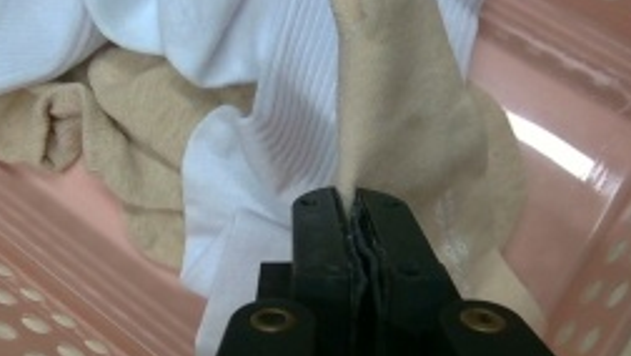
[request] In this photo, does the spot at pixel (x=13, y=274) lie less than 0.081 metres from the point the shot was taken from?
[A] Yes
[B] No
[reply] [B]
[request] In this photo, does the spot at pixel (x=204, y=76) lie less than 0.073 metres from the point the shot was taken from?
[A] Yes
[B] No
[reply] [B]
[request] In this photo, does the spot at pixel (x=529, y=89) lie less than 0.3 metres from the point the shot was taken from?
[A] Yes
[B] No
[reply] [A]
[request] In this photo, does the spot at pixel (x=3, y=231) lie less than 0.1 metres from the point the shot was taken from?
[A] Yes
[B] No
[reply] [B]
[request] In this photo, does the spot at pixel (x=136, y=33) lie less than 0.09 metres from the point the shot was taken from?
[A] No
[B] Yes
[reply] [A]
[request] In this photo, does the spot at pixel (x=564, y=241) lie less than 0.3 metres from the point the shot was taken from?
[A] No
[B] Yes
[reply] [B]
